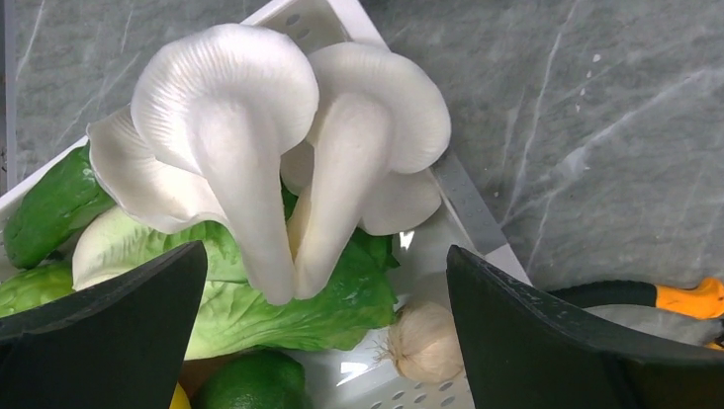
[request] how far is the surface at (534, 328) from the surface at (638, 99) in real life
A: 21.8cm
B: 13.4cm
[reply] A: 21.8cm
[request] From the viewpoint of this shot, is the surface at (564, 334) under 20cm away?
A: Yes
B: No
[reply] A: Yes
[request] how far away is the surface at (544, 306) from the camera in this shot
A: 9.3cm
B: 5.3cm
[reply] A: 9.3cm
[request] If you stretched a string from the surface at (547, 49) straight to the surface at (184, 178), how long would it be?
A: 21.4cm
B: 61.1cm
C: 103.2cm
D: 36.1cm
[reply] A: 21.4cm
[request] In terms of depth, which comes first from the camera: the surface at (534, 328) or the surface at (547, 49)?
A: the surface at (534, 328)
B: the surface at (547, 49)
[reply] A: the surface at (534, 328)
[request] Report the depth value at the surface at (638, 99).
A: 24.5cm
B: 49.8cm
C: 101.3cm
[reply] A: 24.5cm
